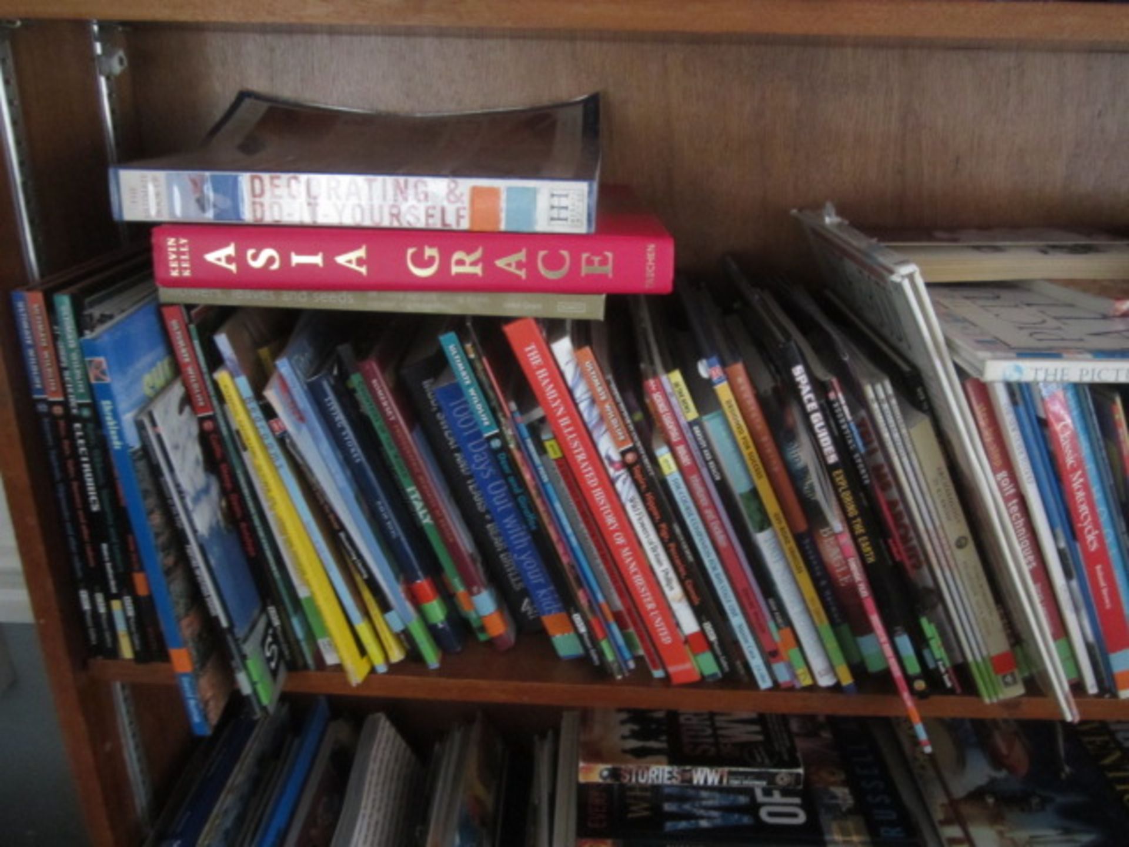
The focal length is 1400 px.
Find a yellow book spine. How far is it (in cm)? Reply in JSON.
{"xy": [295, 536], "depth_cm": 95.5}
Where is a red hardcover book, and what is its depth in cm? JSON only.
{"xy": [423, 255], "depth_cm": 87.3}
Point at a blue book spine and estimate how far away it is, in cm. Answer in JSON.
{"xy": [119, 406], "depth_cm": 87.8}
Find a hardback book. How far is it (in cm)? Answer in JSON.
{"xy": [931, 358], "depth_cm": 87.3}
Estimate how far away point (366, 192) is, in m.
0.866
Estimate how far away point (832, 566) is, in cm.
94.2
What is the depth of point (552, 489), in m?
0.941
